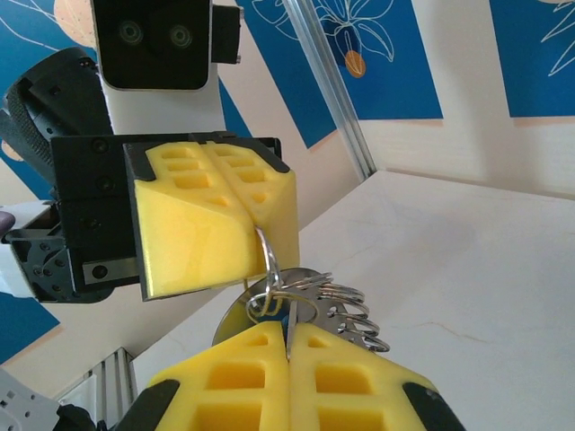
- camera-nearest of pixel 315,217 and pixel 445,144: Pixel 445,144
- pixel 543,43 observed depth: 45 cm
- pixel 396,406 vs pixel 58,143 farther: Pixel 58,143
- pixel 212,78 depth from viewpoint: 15 cm
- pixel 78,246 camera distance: 14 cm
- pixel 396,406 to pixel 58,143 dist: 14 cm
